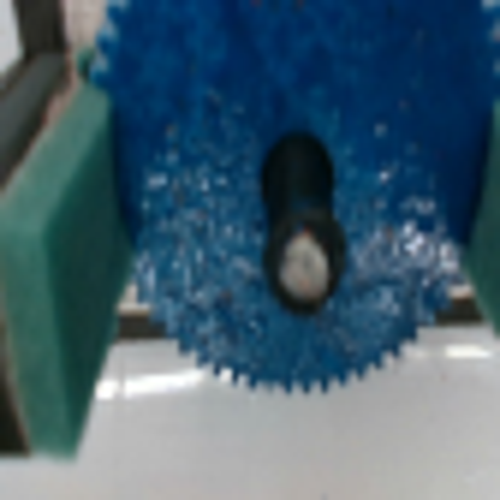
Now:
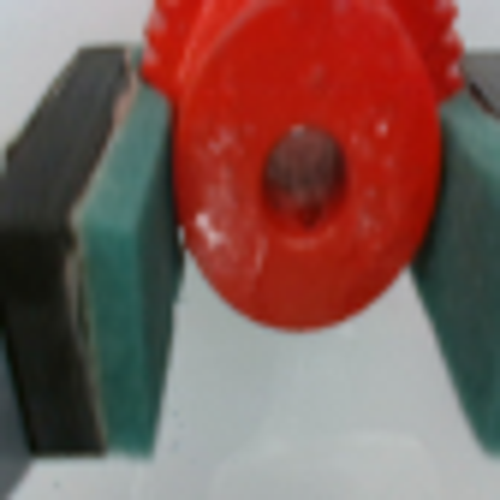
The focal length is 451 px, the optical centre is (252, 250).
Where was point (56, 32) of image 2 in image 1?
out of view
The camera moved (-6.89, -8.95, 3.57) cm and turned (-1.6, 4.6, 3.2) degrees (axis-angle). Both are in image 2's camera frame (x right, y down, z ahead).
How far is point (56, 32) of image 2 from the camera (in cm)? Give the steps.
Same point in image 1: out of view, so can't triangulate
Depth ≈ 24.1 cm
